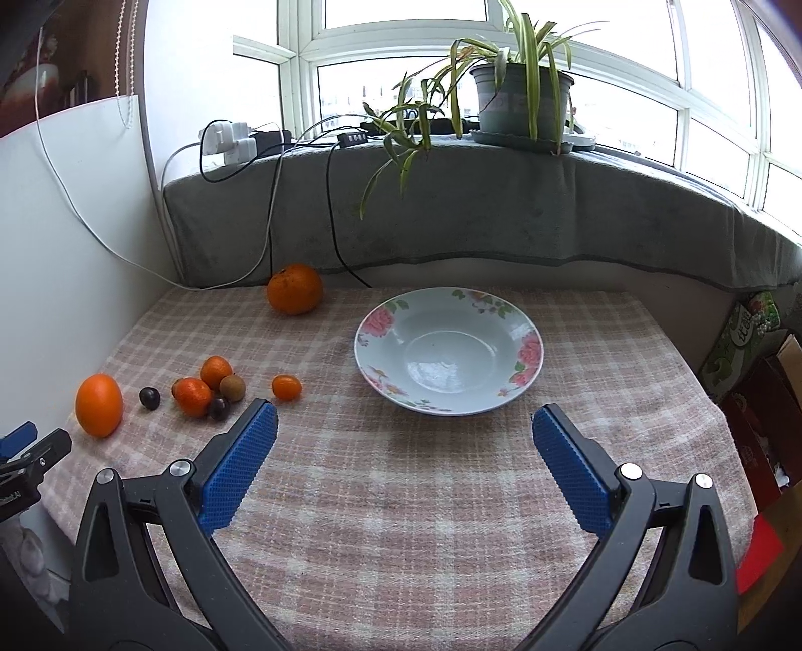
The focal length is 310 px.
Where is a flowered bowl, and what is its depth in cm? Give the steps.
Pixel: (532, 351)
Endpoints: (354, 352), (543, 352)
Apparent size = 543 - 354 = 189 px
Physical size ≈ 17.6 cm
Depth = focal length · physical size / apparent size = 310 · 17.6 / 189 = 28.9 cm
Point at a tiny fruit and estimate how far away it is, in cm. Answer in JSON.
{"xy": [286, 387], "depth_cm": 26.9}
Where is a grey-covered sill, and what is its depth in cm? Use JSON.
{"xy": [476, 216], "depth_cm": 38.4}
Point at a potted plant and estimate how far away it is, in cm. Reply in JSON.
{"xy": [522, 100], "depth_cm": 29.6}
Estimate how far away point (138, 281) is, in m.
0.387
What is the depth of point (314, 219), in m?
0.410
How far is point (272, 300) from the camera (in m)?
0.367
